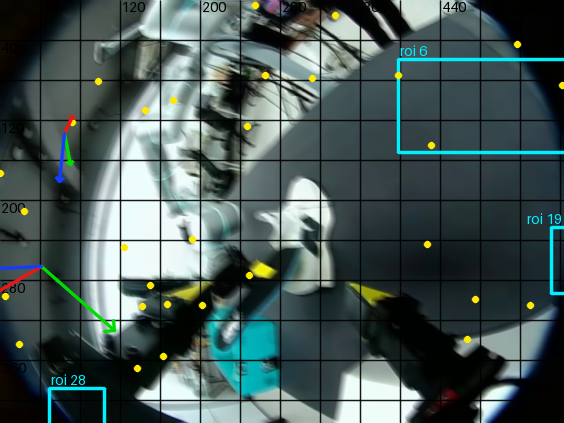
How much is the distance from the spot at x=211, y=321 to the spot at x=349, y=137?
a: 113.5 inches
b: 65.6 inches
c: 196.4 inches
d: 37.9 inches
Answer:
d
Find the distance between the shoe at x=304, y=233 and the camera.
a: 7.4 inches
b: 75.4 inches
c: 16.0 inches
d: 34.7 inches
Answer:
c
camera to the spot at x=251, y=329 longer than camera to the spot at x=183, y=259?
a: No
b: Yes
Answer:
a
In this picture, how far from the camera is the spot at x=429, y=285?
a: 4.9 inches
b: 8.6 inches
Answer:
b
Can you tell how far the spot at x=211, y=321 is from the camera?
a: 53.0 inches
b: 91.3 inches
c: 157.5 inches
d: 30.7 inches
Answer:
d
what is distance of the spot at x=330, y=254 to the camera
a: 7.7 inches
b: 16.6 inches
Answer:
b
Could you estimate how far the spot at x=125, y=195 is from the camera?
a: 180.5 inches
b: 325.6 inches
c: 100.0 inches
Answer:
c
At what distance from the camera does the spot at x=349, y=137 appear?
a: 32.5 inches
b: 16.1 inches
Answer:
b
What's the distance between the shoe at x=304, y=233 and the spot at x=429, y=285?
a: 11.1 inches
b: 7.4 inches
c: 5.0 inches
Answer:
a
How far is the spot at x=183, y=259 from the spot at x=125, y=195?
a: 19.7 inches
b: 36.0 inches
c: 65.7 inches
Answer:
c
